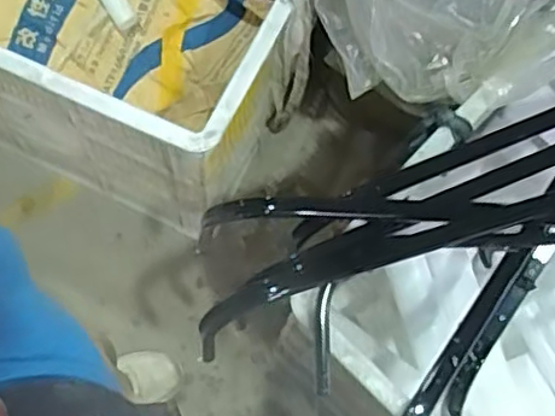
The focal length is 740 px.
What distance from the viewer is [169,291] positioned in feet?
4.340

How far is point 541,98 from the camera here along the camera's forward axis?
3.523ft

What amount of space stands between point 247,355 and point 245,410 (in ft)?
0.314

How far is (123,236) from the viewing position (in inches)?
53.92

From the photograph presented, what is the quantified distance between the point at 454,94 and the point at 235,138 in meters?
0.341

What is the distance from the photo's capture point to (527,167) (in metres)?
0.915

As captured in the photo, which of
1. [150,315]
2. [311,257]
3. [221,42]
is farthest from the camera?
[221,42]

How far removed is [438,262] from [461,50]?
0.286 m

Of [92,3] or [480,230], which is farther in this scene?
[92,3]

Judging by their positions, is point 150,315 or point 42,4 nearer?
point 150,315

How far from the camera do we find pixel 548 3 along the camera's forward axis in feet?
3.289

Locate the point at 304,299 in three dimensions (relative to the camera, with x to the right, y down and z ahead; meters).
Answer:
(0.031, 0.106, 0.866)

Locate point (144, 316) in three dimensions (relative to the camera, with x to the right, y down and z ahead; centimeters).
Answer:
(-23.7, 19.3, 131.3)

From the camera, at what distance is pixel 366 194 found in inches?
34.27

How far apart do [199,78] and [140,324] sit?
1.601ft

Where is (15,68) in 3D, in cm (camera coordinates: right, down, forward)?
(-33.6, -17.9, 92.7)

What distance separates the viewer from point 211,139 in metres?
0.911

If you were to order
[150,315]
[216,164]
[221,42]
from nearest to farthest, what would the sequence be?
[216,164], [150,315], [221,42]

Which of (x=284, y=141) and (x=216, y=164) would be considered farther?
(x=284, y=141)

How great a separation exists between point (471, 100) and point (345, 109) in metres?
0.569

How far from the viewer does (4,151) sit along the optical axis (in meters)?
1.424

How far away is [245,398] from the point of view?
1.319m

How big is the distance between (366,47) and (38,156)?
687mm
